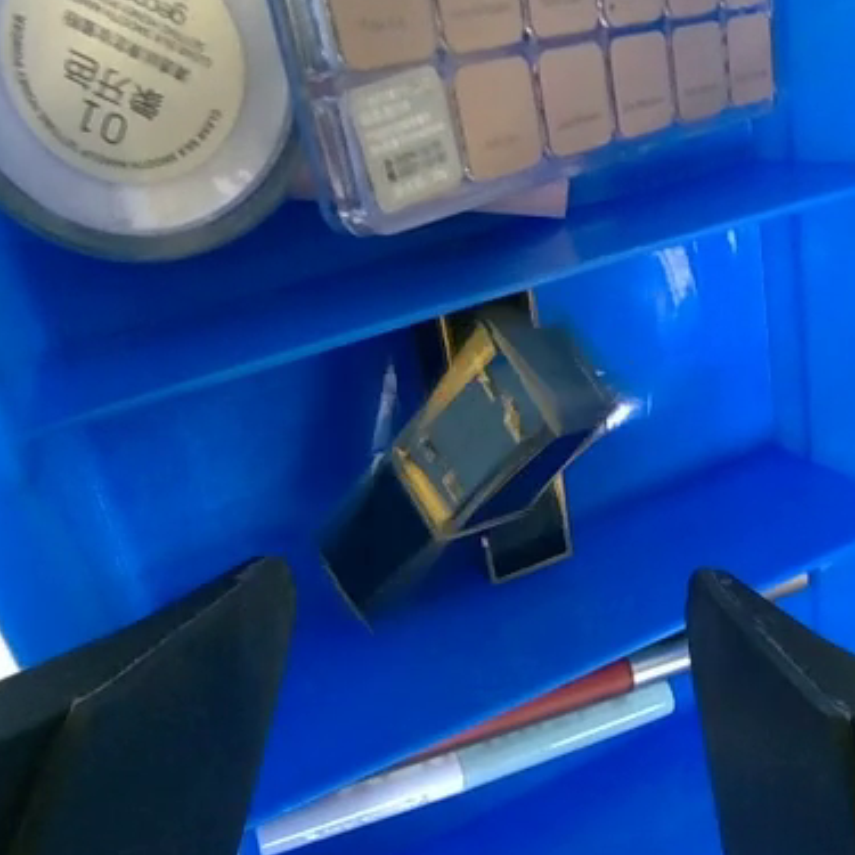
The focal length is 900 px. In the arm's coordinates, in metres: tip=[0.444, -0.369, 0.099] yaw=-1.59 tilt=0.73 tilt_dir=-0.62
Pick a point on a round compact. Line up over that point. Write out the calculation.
Round compact: pixel (112, 64)
Going straight down, the gripper lands at: (394, 503)
Offset right in the image ~ -0.046 m
Offset up in the image ~ 0.081 m
Image right, in the arm's axes = (cos(yaw), sin(yaw)) = (cos(-1.59), sin(-1.59)) = (-0.019, -1.000)
Image up, in the arm's axes = (-sin(yaw), cos(yaw)) = (1.000, -0.019)
Move = offset right * image right + offset up * image up = -0.046 * (-0.019, -1.000) + 0.081 * (1.000, -0.019) = (0.082, 0.044) m
New position = tip + move = (0.444, -0.369) + (0.082, 0.044) = (0.526, -0.325) m
Length of the move = sqrt(0.082**2 + 0.044**2) = 0.093 m
Lined up to begin with (within 0.02 m)? 0.093 >= 0.02, so no
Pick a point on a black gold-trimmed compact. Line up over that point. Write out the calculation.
Black gold-trimmed compact: pixel (475, 461)
Going straight down, the gripper lands at: (394, 503)
Offset right in the image ~ 0.012 m
Offset up in the image ~ 0.011 m
Image right, in the arm's axes = (cos(yaw), sin(yaw)) = (cos(-1.59), sin(-1.59)) = (-0.019, -1.000)
Image up, in the arm's axes = (-sin(yaw), cos(yaw)) = (1.000, -0.019)
Move = offset right * image right + offset up * image up = 0.012 * (-0.019, -1.000) + 0.011 * (1.000, -0.019) = (0.011, -0.012) m
New position = tip + move = (0.444, -0.369) + (0.011, -0.012) = (0.455, -0.381) m
Length of the move = sqrt(0.011**2 + (-0.012)**2) = 0.016 m
Lined up to begin with (within 0.02 m)? 0.016 < 0.02, so yes
